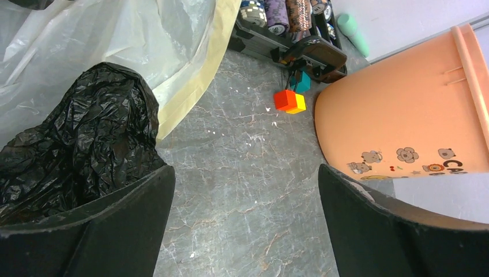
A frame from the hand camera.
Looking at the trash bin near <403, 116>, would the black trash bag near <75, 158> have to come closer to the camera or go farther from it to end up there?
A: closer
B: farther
B

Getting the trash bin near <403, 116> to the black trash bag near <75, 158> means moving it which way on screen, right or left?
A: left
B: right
A

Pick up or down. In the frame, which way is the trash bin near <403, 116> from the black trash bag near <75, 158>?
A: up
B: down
A

